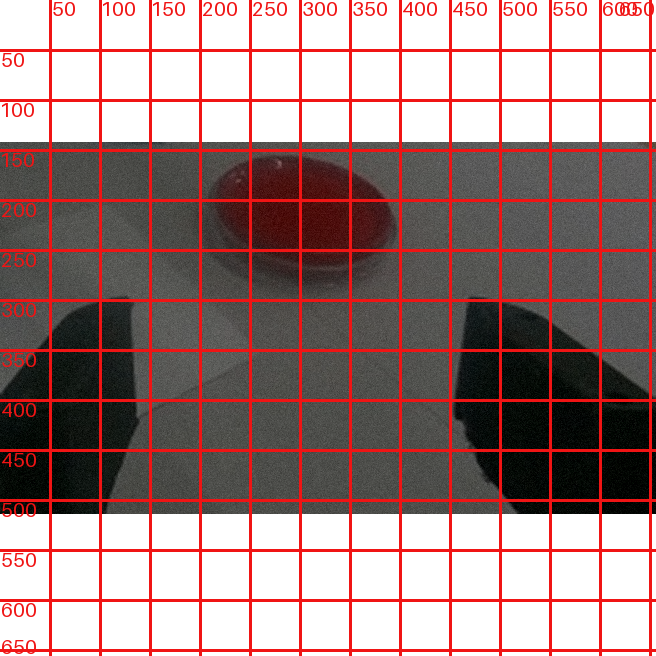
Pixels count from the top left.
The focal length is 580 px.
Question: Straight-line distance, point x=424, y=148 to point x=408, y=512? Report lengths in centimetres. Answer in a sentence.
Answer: Point x=424, y=148 and point x=408, y=512 are 22.9 cm apart.

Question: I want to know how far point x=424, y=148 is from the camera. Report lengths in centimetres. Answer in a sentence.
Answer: The estimated depth of point x=424, y=148 from the camera is 33.7 cm.

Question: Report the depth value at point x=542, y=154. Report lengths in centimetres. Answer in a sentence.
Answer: In this image, the depth of point x=542, y=154 is roughly 36.2 cm.

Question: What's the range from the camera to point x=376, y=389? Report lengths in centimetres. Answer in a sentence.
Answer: From the look of it, point x=376, y=389 is 20.1 cm from the camera.

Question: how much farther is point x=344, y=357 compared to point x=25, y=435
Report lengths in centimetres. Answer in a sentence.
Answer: Point x=344, y=357 is more remote from the camera than point x=25, y=435 by 14.6 cm.

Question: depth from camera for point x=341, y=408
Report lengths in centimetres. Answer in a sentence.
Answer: Point x=341, y=408 lies at roughly 19.2 cm from the camera.

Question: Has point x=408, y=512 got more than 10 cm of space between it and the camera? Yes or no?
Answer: yes

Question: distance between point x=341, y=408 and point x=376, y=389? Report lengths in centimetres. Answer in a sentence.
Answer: Going straight from point x=341, y=408 to point x=376, y=389 covers 1.6 cm.

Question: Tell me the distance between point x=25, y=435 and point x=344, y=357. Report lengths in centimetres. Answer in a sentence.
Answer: The vector from point x=25, y=435 to point x=344, y=357 has a length of 15.1 cm.

